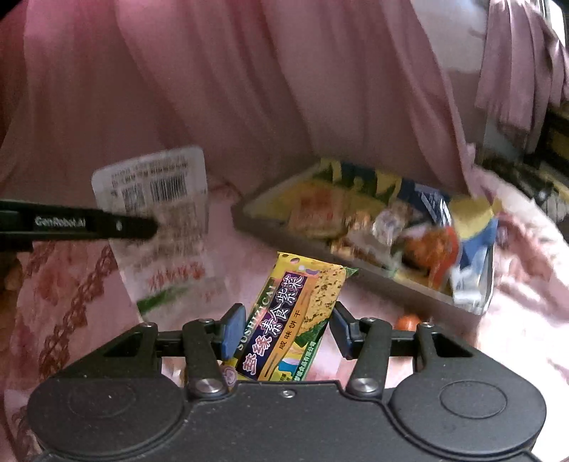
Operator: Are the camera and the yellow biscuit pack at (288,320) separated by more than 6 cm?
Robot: yes
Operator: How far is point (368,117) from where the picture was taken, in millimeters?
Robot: I'd say 460 mm.
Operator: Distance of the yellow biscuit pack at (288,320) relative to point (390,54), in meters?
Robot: Best guess: 0.447 m.
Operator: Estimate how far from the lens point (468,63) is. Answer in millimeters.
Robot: 451 mm or so.
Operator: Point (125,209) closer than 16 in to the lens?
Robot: yes
